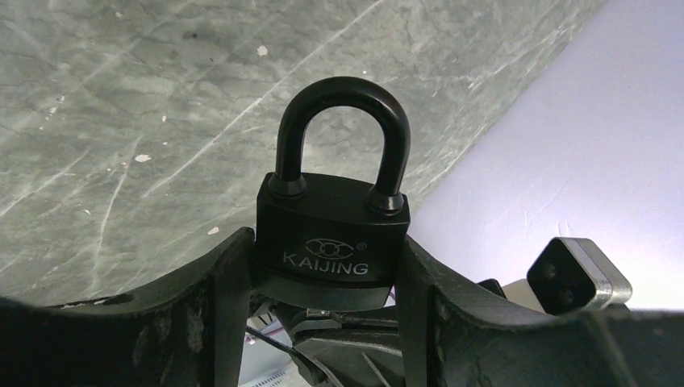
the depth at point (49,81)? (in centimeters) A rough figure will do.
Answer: Approximately 15 centimeters
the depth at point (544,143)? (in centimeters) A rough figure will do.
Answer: Approximately 59 centimeters
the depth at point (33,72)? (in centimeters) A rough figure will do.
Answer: Approximately 14 centimeters
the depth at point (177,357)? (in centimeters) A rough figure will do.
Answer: Approximately 7 centimeters
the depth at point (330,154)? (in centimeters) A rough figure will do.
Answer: Approximately 33 centimeters
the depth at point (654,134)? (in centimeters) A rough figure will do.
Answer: Approximately 52 centimeters
